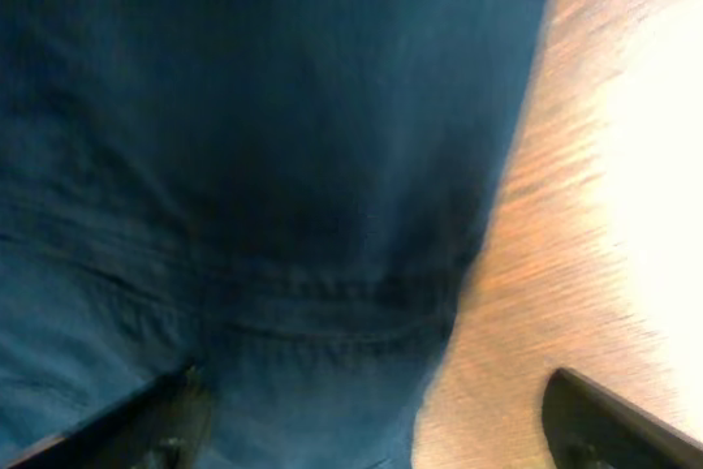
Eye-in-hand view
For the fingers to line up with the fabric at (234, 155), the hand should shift 3 cm left.
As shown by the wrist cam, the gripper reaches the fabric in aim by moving up.
